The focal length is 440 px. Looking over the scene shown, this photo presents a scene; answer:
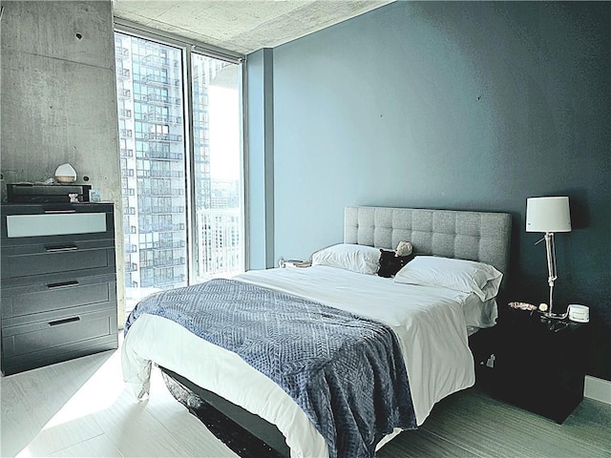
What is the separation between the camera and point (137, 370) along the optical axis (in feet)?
9.05

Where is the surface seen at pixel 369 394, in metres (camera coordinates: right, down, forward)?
(0.29, 0.75, 1.98)

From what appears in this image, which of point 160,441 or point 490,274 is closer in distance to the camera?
point 160,441

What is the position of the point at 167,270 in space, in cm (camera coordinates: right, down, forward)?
(-156, 47, 495)

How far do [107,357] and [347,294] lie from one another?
2.10 m

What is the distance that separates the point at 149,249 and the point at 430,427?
3408 millimetres

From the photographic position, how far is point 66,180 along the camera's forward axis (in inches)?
146

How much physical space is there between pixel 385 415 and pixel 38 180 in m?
3.37

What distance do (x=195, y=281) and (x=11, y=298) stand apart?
2132mm

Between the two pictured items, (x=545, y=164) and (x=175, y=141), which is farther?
(x=175, y=141)

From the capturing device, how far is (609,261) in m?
2.83

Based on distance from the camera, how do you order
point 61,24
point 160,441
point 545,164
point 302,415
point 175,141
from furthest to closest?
point 175,141 → point 61,24 → point 545,164 → point 160,441 → point 302,415

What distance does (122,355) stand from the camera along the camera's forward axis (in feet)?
9.20

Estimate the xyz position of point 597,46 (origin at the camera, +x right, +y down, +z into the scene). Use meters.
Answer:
(1.86, -1.17, 2.80)

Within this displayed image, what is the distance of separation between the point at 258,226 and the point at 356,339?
141 inches

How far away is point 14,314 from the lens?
3.21m

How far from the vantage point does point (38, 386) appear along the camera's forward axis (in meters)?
3.03

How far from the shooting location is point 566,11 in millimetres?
2922

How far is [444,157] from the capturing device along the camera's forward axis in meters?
3.66

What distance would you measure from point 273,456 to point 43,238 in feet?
7.84

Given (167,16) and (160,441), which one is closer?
(160,441)

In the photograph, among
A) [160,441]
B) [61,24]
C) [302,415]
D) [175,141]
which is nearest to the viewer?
[302,415]

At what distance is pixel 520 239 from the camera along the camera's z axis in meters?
3.22
